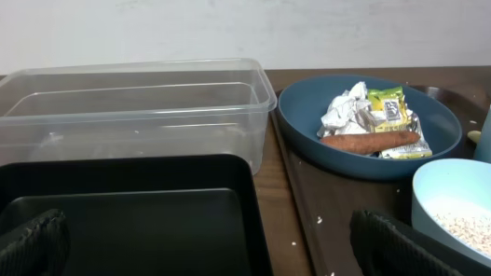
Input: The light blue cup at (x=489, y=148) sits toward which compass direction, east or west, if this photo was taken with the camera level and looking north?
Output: east
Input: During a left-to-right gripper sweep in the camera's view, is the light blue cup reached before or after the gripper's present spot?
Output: after
